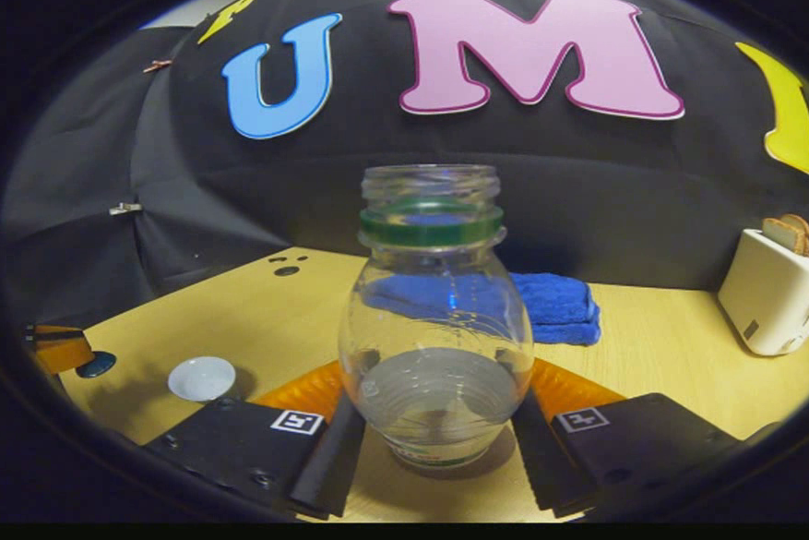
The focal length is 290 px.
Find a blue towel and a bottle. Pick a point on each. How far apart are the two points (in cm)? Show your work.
Blue towel: pixel (408, 294), depth ≈ 7.9 cm
Bottle: pixel (436, 334), depth ≈ 7.8 cm
Difference in the image plane ≈ 1.5 cm
Depth difference = 7.9 − 7.8 = 0.1 cm
Straight-line distance = √(difference in the image plane² + depth difference²) = √(1.5² + 0.1²) = 1.5 cm
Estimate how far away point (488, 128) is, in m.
0.350
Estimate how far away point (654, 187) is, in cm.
30.3
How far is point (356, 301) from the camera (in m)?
0.089
